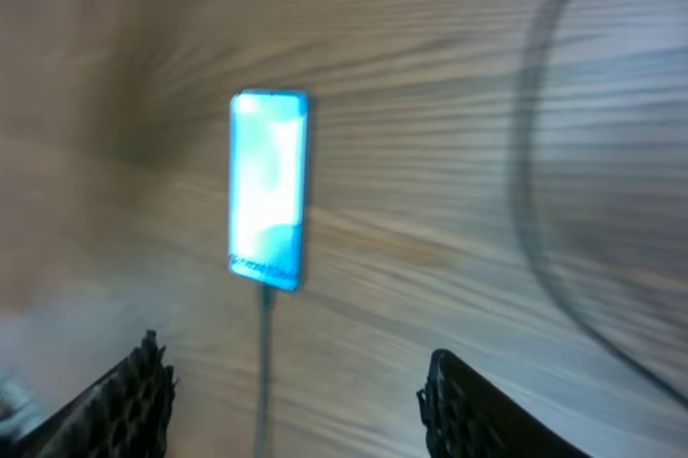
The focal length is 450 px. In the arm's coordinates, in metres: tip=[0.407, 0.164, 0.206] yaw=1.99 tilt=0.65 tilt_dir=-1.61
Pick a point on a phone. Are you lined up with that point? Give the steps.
Phone: pixel (268, 113)
Going straight down, the gripper lands at: (512, 218)
Error right in the picture: about -0.181 m
Error up in the picture: about 0.064 m
Picture right, in the arm's axes = (cos(yaw), sin(yaw)) = (cos(1.99), sin(1.99)) = (-0.407, 0.913)
Picture up, in the arm's axes = (-sin(yaw), cos(yaw)) = (-0.913, -0.407)
Move = error right * picture right + error up * picture up = -0.181 * (-0.407, 0.913) + 0.064 * (-0.913, -0.407) = (0.015, -0.191) m
Target = tip + move = (0.407, 0.164) + (0.015, -0.191) = (0.422, -0.027) m
Distance to move = sqrt(0.015^2 + (-0.191)^2) = 0.192 m
Lined up (within 0.02 m)? 0.192 >= 0.02, so no
